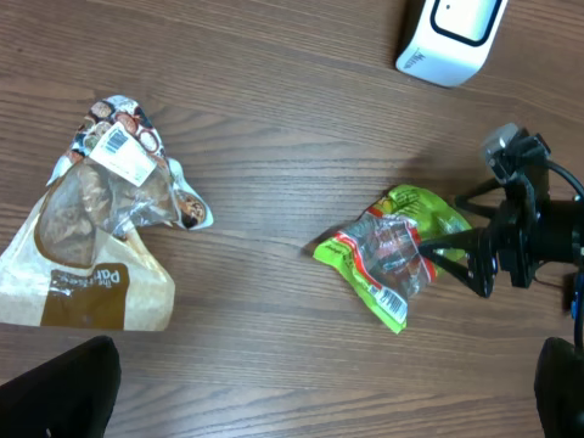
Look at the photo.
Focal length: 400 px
> How far is the spot at (312, 232) from the spot at (318, 273) in mm? Leave out the unit.
45
> What's the depth to the spot at (107, 150) in mm? Leave out the unit.
349
> What's the camera's distance to the spot at (432, 403) in mm? Leave out the unit.
462
> How far is the spot at (318, 273) from where the picture was taken in mm? Leave out the unit.
442
> Of the spot at (330, 83) and the spot at (510, 251), which is a longer way from the camera?
spot at (330, 83)
> What's the camera depth reading for the spot at (228, 91) in mm? Leave out the unit.
429
> camera to the spot at (312, 232) distance pls
Give it in mm. Leave out the unit.
442
